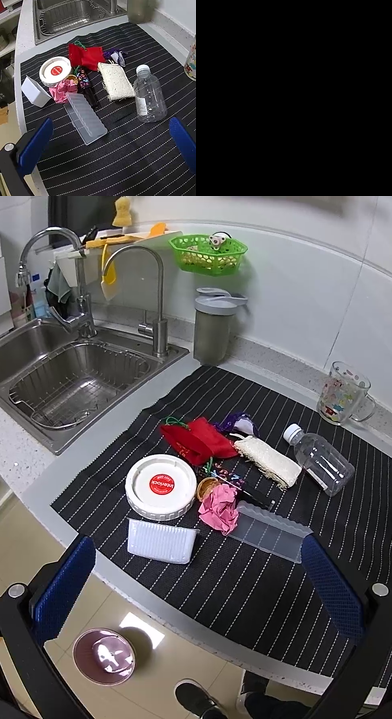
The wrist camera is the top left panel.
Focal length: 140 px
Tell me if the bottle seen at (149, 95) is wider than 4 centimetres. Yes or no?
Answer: Yes
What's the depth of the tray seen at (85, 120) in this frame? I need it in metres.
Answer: 0.249 metres
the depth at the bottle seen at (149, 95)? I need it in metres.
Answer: 0.261 metres
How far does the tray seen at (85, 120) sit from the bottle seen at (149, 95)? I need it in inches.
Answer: 5.1 inches
